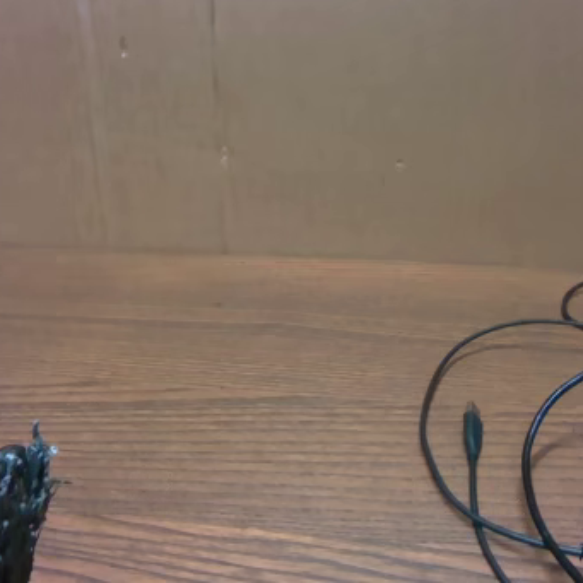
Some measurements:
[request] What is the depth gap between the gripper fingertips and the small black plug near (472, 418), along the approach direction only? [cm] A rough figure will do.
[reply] Roughly 23 cm.
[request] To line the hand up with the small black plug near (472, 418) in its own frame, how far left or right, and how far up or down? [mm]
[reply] 99 mm to the right, 176 mm down.
